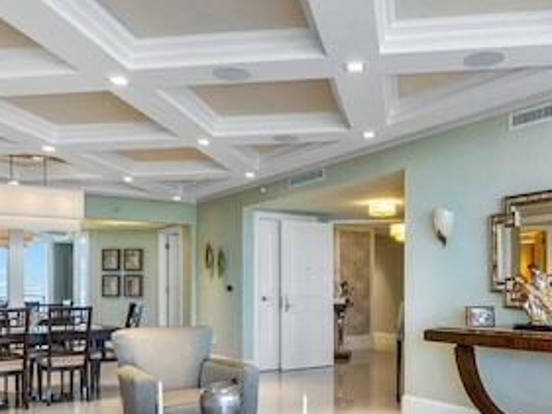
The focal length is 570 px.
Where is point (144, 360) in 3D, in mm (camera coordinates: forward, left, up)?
(4055, 925, -1105)

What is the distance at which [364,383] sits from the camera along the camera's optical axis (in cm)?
661

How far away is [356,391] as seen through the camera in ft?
20.1

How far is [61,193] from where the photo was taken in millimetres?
6171

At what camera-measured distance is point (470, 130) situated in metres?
4.69

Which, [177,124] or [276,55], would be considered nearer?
[276,55]

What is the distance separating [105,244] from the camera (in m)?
11.7

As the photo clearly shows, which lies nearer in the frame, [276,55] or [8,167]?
[276,55]

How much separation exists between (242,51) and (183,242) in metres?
6.29

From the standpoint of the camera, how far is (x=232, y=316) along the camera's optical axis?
802 cm

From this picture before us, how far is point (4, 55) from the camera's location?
3.93 metres

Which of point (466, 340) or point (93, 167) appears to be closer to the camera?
point (466, 340)

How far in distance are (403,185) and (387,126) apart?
107cm

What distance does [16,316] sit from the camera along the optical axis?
6190 mm

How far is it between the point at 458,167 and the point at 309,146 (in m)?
1.54

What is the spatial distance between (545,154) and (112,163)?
458 centimetres

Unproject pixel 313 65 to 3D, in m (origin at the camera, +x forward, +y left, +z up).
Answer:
(3.61, -0.25, 0.84)

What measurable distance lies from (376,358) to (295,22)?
6.70 meters

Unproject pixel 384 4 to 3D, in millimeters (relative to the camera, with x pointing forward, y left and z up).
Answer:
(3031, -567, 1010)

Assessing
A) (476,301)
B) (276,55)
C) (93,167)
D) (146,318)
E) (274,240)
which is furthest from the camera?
(146,318)

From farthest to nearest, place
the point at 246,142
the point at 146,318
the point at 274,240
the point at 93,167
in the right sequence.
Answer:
1. the point at 146,318
2. the point at 274,240
3. the point at 93,167
4. the point at 246,142

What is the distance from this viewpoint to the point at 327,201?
286 inches

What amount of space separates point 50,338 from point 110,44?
130 inches
